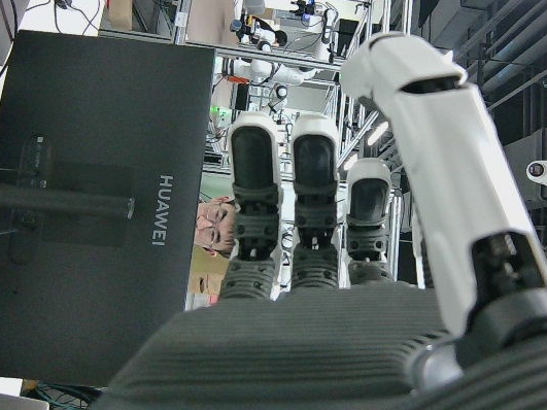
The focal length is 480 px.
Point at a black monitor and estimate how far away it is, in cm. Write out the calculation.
Position in the image: (102, 115)
Edges: (73, 382), (111, 38)
Size in pixels = sqrt((111 - 73)^2 + (382 - 38)^2) = 346 px
True size: about 52.5 cm
Depth = focal length * true size / size in pixels = 480 * 52.5 / 346 = 72.8 cm
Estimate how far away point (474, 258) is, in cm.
9.6
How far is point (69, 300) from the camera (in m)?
0.704
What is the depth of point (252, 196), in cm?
19.5
